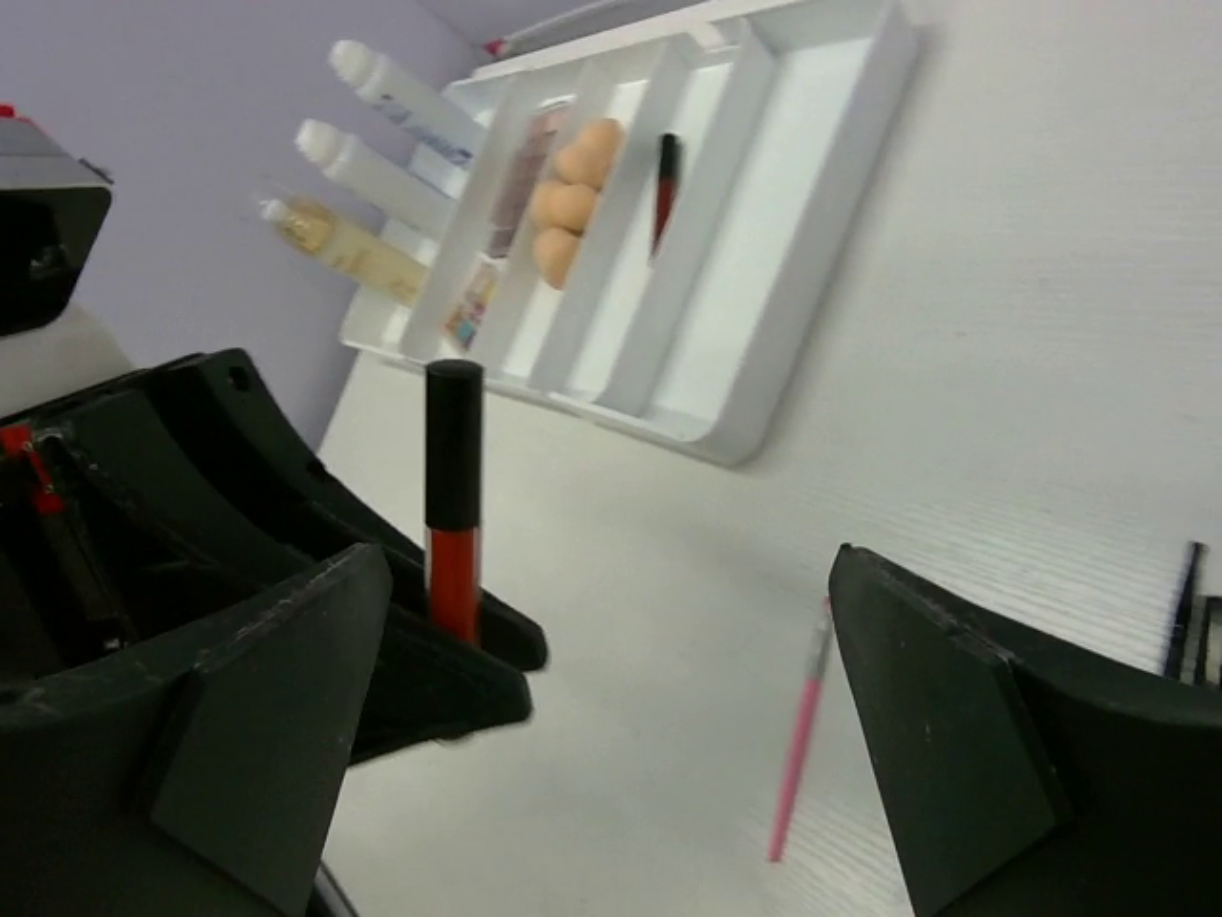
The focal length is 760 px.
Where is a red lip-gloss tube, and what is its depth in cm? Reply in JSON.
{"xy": [451, 381], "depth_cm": 16.3}
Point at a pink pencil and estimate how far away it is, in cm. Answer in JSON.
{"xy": [795, 763], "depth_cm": 33.2}
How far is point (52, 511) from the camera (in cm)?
15.6
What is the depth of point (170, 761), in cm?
7.8
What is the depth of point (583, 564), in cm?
45.9
